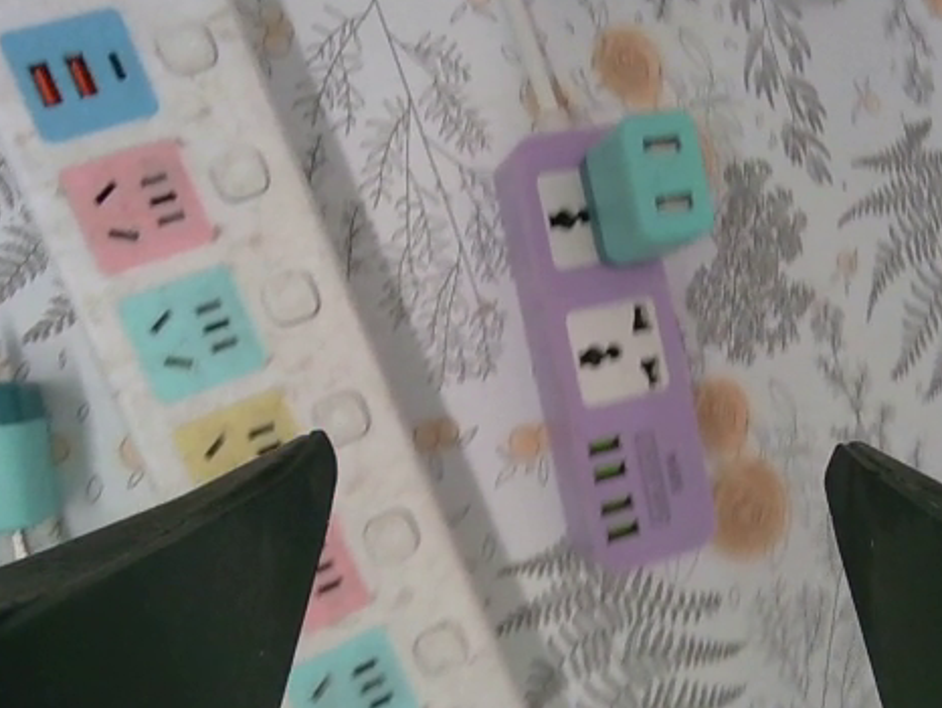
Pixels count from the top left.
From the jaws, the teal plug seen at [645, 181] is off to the right as seen in the photo.
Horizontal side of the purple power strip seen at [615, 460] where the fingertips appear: left
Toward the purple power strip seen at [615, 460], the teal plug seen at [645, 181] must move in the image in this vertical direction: down.
